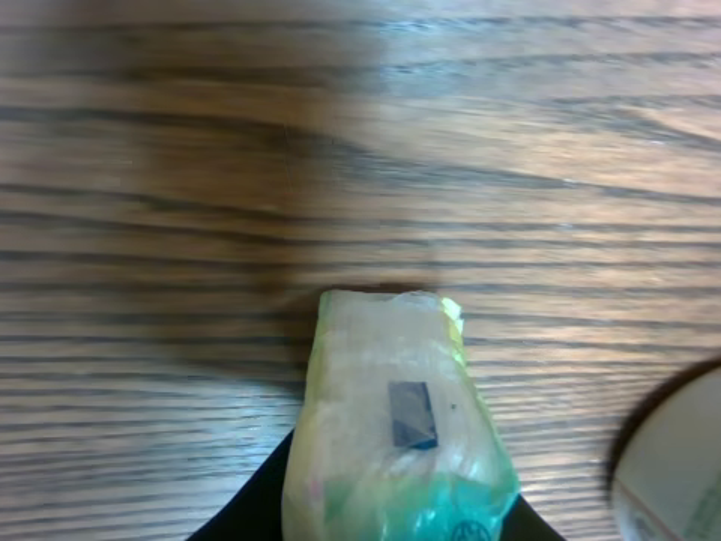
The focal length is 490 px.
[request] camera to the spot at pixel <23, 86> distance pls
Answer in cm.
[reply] 7.7 cm
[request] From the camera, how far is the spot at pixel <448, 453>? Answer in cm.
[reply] 6.5 cm
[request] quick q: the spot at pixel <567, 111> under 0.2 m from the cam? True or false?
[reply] True
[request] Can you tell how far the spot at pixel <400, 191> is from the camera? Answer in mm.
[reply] 91 mm
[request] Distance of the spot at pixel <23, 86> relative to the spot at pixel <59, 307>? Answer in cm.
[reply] 3.8 cm
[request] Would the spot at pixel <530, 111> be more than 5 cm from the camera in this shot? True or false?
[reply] True
